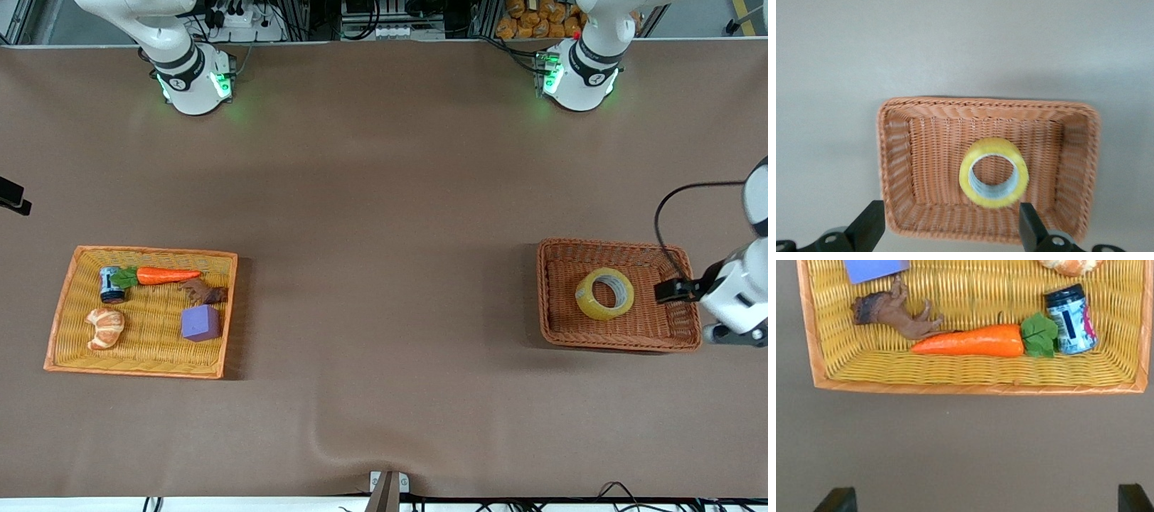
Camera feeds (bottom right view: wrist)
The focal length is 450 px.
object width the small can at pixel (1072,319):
37 mm
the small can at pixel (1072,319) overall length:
77 mm
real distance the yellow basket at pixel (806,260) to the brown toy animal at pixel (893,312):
110 mm
